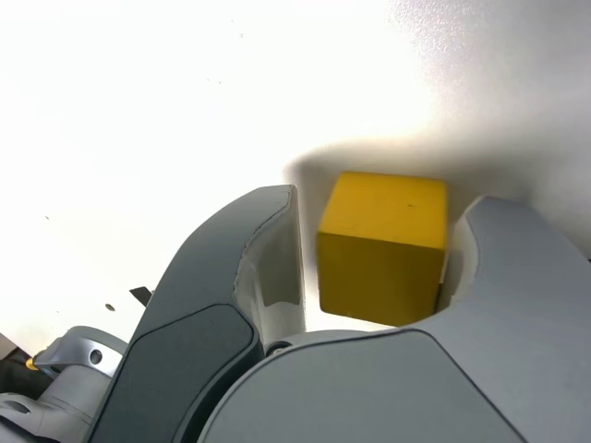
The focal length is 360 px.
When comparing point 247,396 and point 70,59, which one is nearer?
point 247,396

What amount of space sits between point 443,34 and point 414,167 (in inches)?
1.80

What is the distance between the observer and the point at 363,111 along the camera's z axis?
12.9cm

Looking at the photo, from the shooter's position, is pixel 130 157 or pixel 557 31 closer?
pixel 557 31

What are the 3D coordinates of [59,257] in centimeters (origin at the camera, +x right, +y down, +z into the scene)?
(-17.1, 2.6, 26.2)

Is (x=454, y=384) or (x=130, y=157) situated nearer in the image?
(x=454, y=384)

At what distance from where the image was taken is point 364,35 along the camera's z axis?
114 millimetres

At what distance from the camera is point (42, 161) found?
203mm

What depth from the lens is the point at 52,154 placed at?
0.645 feet

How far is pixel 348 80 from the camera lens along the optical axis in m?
0.124

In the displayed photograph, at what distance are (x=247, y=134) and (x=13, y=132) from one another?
14.2 cm

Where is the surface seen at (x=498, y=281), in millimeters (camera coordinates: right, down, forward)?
(40, 11, 69)

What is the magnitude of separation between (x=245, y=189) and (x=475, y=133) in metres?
0.097

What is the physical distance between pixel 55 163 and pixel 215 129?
0.111 m

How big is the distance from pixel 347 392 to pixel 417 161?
0.102 metres

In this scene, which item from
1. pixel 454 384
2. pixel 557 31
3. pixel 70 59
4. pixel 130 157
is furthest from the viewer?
pixel 130 157

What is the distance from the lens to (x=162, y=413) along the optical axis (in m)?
0.058

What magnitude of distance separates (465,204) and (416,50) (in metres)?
0.061

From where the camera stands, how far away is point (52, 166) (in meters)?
0.203

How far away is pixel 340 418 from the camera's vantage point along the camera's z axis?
50 mm

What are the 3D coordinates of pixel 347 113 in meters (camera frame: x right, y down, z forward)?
(0.020, -0.040, 0.131)

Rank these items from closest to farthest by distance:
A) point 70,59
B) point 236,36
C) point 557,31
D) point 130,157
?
point 557,31, point 236,36, point 70,59, point 130,157

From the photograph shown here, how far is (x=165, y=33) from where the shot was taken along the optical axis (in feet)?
0.442
